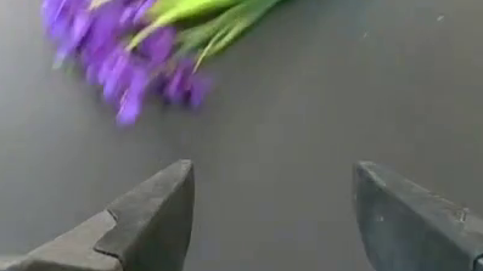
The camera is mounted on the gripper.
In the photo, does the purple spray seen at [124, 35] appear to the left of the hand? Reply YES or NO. YES
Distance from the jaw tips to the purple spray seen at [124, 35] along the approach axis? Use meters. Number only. 0.134
